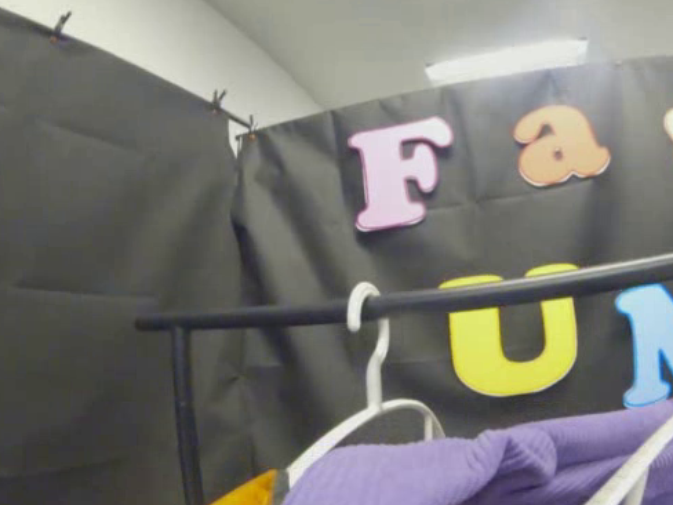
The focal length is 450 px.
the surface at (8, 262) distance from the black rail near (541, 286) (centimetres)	82.2
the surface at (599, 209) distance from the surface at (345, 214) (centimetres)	65.0
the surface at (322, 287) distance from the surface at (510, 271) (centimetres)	47.4
